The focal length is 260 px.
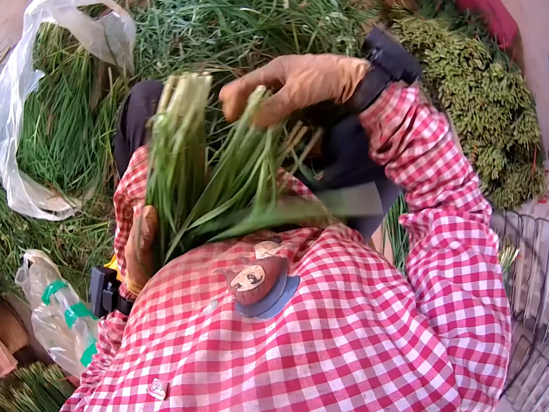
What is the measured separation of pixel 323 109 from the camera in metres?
0.575

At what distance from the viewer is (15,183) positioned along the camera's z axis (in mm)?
402

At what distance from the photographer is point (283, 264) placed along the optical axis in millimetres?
239

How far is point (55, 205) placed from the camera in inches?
22.80

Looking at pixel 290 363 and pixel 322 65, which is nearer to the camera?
pixel 290 363

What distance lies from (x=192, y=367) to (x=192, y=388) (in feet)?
0.049

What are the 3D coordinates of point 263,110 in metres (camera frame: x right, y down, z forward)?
(-0.009, -0.092, 0.243)

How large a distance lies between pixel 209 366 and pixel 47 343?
927 mm

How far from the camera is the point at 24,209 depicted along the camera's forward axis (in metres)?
0.447

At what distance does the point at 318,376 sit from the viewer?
13.4cm

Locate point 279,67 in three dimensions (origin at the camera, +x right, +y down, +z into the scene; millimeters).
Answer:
(9, -143, 246)

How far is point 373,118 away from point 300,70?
0.296 feet

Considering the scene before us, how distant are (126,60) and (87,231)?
1.780 feet

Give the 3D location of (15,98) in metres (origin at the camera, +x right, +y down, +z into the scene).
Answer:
(-0.548, -0.219, 0.316)

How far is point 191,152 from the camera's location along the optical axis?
0.786ft

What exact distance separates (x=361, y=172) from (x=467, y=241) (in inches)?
10.50

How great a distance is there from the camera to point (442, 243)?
205mm

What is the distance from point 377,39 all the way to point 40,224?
1.001 meters

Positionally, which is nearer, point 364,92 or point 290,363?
point 290,363

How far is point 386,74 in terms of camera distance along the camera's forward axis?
22.5 cm
